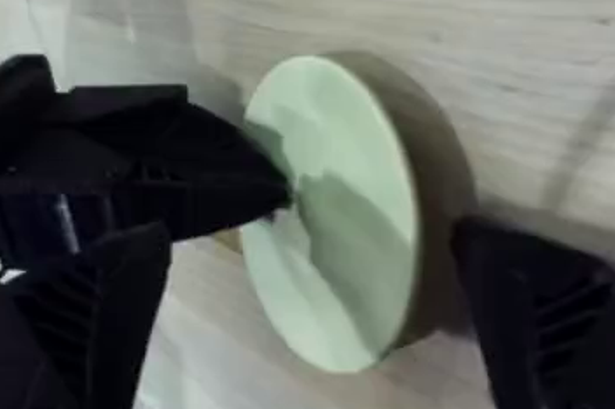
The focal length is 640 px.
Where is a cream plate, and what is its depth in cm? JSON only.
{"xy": [331, 254], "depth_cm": 23.1}
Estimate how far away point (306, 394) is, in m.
0.283
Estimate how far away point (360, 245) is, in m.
0.217
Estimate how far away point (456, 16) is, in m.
0.195
